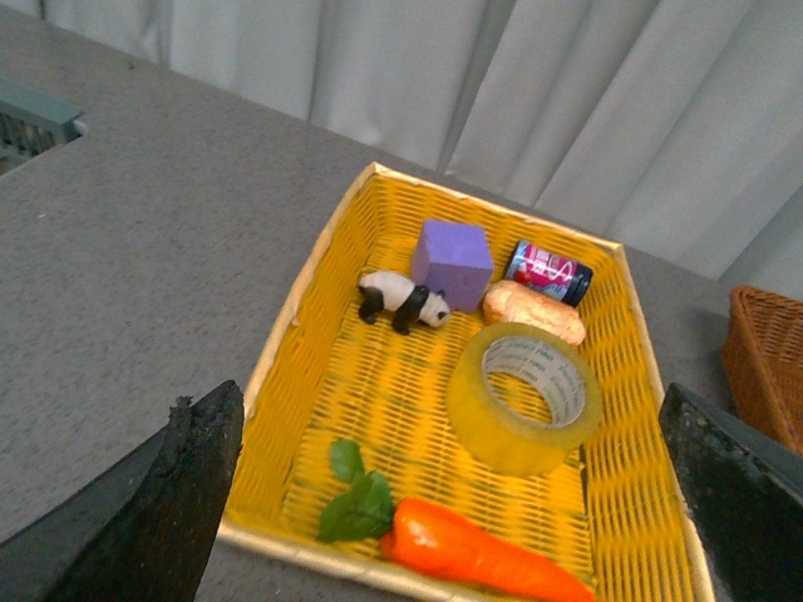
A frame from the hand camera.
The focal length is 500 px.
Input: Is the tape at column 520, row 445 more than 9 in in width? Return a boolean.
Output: False
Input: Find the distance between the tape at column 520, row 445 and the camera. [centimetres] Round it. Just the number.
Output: 34
